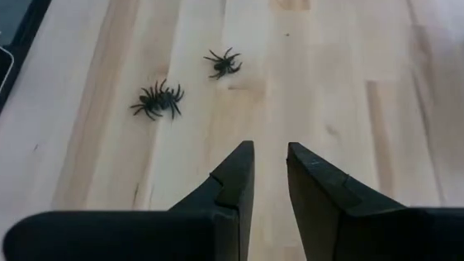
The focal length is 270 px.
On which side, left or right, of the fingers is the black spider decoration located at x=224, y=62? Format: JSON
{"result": "left"}
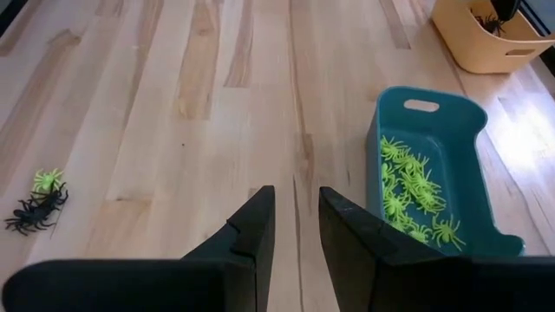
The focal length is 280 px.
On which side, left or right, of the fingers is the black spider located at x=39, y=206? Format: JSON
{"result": "left"}
